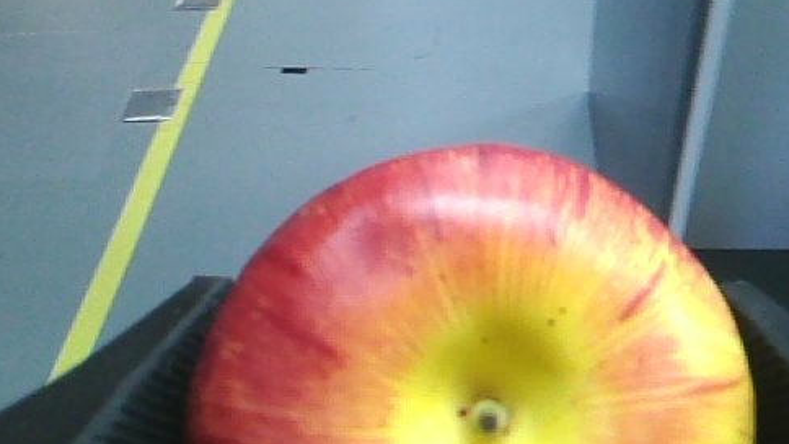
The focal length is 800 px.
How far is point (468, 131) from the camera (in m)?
1.81
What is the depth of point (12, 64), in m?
2.06
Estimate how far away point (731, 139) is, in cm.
121.5
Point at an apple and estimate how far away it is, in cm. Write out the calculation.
Pixel: (473, 355)
Edges: (204, 349), (742, 349)
Span in the image = 742 - 204 = 538 px
True span ≈ 6.5 cm
Distance = focal length * true span / span in the image = 800 * 6.5 / 538 = 9.7 cm
